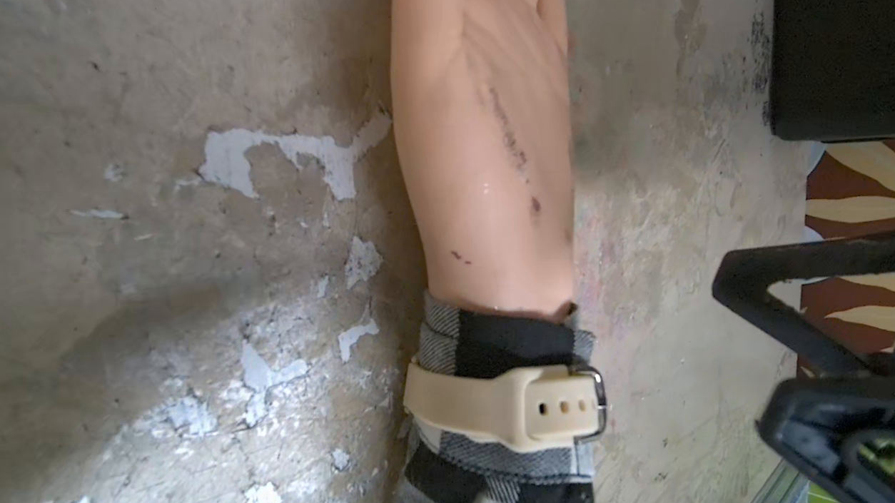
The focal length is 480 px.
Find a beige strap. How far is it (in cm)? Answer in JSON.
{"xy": [529, 409], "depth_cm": 12.6}
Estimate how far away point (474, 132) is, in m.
0.118
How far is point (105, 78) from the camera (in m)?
0.108
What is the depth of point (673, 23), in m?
0.279
